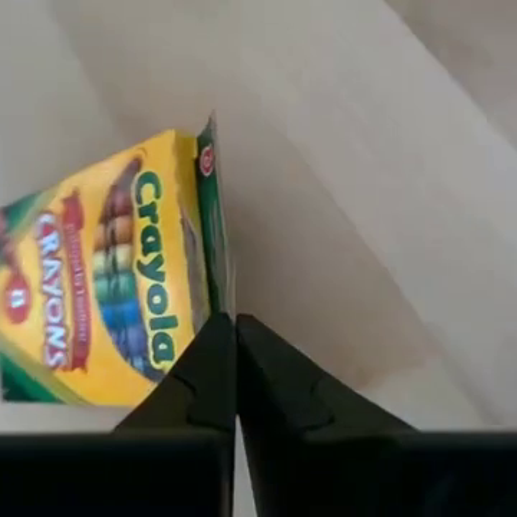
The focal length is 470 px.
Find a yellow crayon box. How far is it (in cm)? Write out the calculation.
Position in the image: (98, 244)
Edge pixels: (97, 163), (100, 403)
Size in pixels = sqrt((100 - 97)^2 + (403 - 163)^2) = 240 px
True size ≈ 6.9 cm
Distance from the camera = focal length * true size / size in pixels = 470 * 6.9 / 240 = 13.5 cm
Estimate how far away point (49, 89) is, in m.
0.18
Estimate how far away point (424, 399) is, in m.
0.13
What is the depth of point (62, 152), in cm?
17.9
